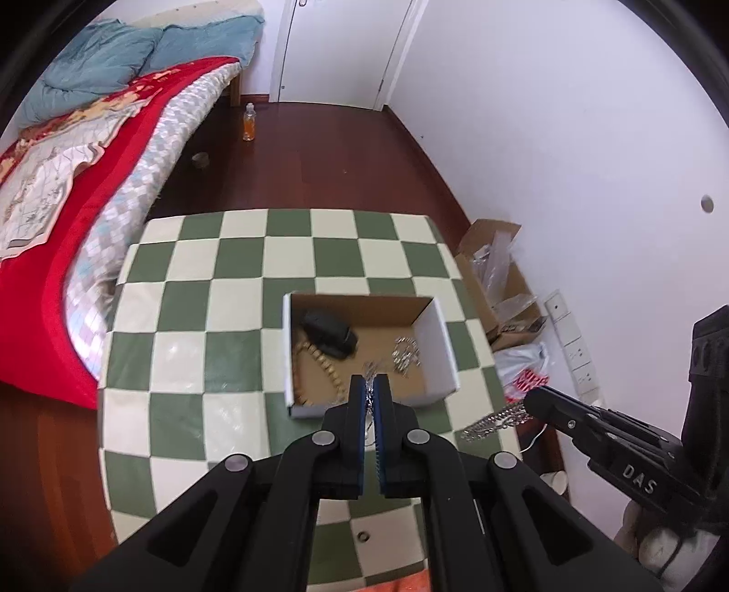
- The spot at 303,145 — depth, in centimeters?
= 137.4
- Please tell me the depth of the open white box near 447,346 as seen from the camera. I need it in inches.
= 12.1
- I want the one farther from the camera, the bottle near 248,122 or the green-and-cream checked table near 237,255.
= bottle
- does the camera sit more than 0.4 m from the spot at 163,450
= No.
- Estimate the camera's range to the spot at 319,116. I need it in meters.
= 1.646
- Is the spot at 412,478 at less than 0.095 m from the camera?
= Yes.
